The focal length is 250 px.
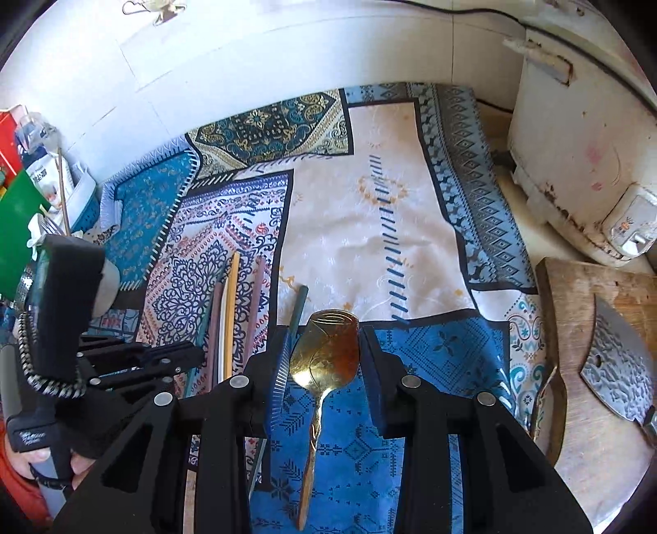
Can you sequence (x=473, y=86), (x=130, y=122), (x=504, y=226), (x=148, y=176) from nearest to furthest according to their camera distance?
(x=504, y=226) < (x=473, y=86) < (x=130, y=122) < (x=148, y=176)

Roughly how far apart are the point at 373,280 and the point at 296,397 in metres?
0.111

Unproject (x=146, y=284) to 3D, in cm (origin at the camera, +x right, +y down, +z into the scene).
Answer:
(-21.0, 1.6, 25.3)

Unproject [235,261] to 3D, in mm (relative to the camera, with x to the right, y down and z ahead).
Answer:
(-82, -9, 231)

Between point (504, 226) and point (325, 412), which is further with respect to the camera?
point (504, 226)

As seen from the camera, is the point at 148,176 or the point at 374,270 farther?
the point at 148,176

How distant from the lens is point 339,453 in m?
0.145

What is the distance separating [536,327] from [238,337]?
25.4 centimetres

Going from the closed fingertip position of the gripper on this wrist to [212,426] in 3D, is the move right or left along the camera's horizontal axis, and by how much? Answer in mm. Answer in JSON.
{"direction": "left", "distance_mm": 31}

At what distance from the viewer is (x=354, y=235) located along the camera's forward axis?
0.750 feet

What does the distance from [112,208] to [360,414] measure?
0.491 meters

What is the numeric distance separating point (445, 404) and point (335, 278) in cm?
15.2

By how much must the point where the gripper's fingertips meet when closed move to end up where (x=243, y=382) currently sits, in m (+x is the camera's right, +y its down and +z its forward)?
(-0.027, 0.000, -0.054)

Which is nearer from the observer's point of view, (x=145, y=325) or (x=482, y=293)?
(x=482, y=293)

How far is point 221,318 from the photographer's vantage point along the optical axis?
8.07 inches

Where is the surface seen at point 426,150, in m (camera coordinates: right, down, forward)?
(0.131, -0.150, 0.270)

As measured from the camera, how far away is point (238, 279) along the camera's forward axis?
22.7cm

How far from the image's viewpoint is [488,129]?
0.245 meters

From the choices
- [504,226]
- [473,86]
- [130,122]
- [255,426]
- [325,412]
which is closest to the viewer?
[255,426]

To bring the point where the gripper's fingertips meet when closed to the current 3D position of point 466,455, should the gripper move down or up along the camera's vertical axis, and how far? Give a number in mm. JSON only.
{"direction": "down", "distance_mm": 20}

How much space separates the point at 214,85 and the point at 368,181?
0.837 feet

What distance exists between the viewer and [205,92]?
10.40 inches

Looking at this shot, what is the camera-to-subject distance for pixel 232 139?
32.5 centimetres

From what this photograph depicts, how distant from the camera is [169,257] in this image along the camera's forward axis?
0.855 ft

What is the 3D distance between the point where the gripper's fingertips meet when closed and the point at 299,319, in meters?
0.073

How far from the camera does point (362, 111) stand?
28.4cm

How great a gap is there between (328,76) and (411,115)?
4.67 inches
